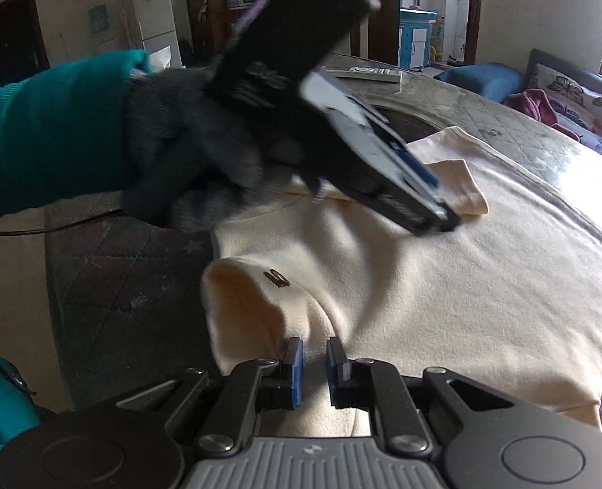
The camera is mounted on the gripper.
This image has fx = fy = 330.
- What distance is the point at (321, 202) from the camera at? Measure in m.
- It's roughly 0.267 m from the lens.
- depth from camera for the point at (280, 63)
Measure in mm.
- Roughly 131 mm from the viewpoint.
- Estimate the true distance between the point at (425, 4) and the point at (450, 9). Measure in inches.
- It comes to 12.5 in.
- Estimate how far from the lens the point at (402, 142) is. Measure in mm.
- 224 mm.
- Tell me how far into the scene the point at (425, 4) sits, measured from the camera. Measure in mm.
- The point at (425, 4) sits about 3048 mm away.
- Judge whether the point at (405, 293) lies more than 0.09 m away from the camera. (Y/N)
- Y.
